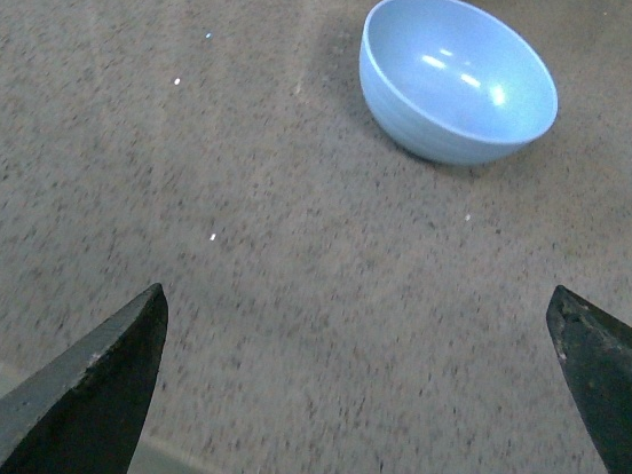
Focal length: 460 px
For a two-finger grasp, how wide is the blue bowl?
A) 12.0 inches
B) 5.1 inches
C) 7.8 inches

B

